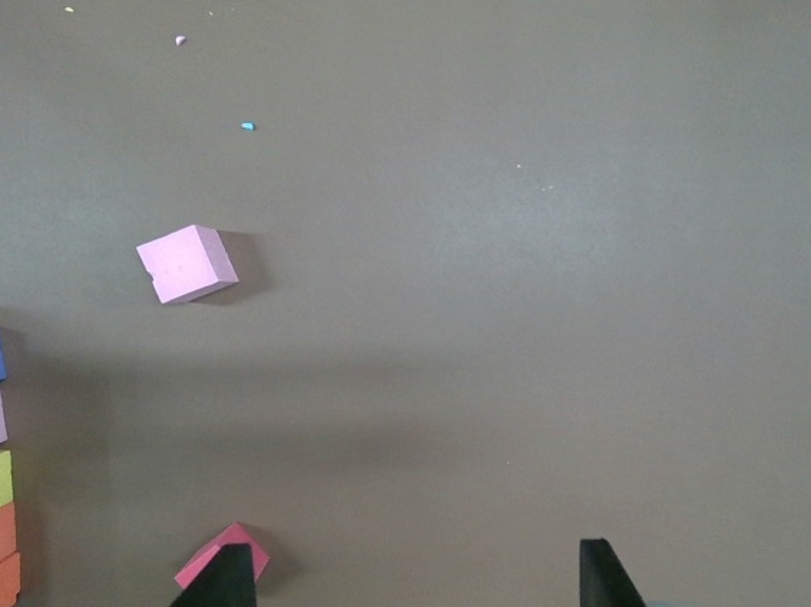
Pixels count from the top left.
Operator: Cropping in from just one edge, from which edge, bottom or top, would the purple block near (0, 435) survive longer than the pink block near (188, 264)? Answer in JSON.
Robot: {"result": "top"}
Operator: If this photo were rotated 180 degrees, which side would the purple block near (0, 435) be on, left or right? Answer in JSON.
Robot: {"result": "right"}
Operator: Which of the pink block near (188, 264) or the purple block near (0, 435) would a right-to-left scan of the image pass over second? Answer in JSON.
Robot: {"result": "the purple block"}
Operator: Should a rope on the pale yellow block near (3, 497) be pulled rightwards to centre it in the frame? Answer in JSON.
Robot: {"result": "yes"}
Operator: Imagine arms parked at each side of the frame. Which arm, left or right, would need to stretch less to reach the pale yellow block near (3, 497)? Answer in JSON.
Robot: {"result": "left"}
Operator: If the robot was trying to centre the pink block near (188, 264), did its aim overshoot to the left? Answer in JSON.
Robot: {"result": "no"}
